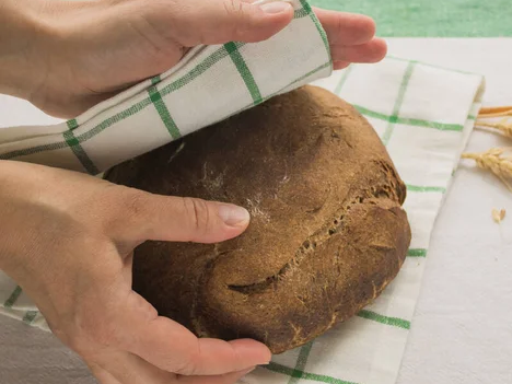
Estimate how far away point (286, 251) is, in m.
0.486
